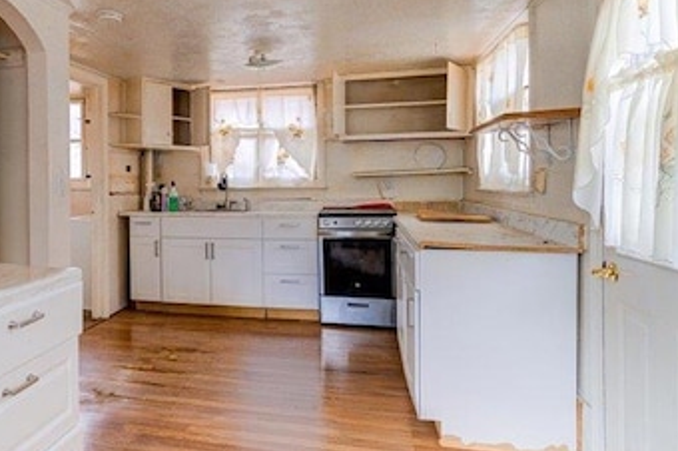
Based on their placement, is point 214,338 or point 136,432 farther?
point 214,338

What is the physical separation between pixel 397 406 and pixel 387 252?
5.03 feet

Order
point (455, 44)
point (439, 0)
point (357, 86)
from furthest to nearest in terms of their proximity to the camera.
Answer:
point (357, 86) > point (455, 44) > point (439, 0)

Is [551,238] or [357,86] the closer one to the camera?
[551,238]

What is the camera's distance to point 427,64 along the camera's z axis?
13.9 feet

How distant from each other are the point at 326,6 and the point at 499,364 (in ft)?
6.49

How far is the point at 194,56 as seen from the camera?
139 inches

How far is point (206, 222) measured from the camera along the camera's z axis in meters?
4.25

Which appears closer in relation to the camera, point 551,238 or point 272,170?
point 551,238

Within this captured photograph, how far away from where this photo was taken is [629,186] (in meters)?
1.81

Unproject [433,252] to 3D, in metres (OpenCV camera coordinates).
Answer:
(0.40, 0.11, 2.43)

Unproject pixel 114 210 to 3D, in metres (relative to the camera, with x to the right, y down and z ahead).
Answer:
(-2.09, -0.14, 4.16)

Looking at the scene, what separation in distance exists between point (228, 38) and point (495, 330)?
234 cm

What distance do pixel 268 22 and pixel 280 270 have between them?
7.09 ft

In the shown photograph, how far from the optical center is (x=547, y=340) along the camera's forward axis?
239 cm

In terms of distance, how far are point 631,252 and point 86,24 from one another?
290cm

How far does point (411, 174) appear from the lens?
4.73 metres

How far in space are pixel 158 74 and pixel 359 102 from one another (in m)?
1.89

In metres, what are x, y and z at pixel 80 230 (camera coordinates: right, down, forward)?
(-2.40, 0.05, 4.11)

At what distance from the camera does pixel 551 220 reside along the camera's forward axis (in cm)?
257

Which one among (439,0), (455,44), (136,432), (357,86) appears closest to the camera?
(136,432)

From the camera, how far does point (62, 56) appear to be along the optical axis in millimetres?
2340

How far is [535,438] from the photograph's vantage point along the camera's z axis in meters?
2.42
